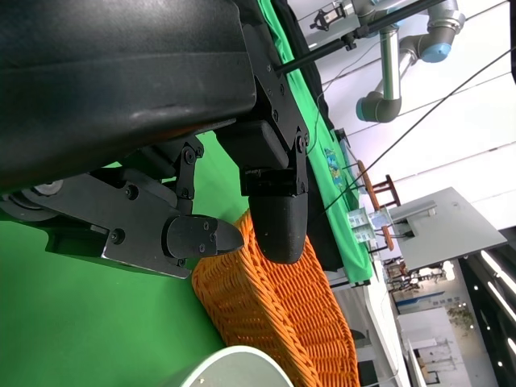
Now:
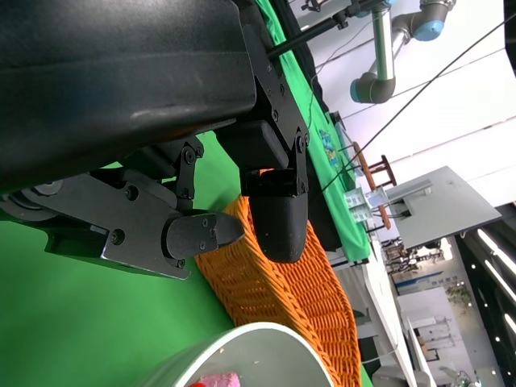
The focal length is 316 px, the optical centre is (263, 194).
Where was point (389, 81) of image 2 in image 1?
[395, 101]
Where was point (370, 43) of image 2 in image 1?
[377, 63]
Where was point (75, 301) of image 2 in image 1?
[63, 334]
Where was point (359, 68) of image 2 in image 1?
[365, 87]
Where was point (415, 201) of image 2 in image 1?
[419, 222]
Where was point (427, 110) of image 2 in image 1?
[433, 131]
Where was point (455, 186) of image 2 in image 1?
[459, 208]
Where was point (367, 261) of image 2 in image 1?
[368, 283]
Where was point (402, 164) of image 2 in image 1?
[406, 183]
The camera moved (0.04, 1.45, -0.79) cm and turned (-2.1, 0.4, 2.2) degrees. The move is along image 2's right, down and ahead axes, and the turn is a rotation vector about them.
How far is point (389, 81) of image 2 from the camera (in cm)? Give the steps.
Match in image 1: (395, 101)
Lens distortion: small
Corrected for the turn = (395, 101) rotated by (2.1, -0.4, -2.2) degrees = (390, 84)
Disparity in y = 84 - 81 = 3 px, too small to triangulate
Estimated depth ≈ 135.6 cm
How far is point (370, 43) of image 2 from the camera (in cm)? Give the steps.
Match in image 1: (377, 63)
Lens distortion: small
Corrected for the turn = (377, 63) rotated by (2.1, -0.4, -2.2) degrees = (371, 45)
Disparity in y = 45 - 43 = 2 px, too small to triangulate
Estimated depth ≈ 170.8 cm
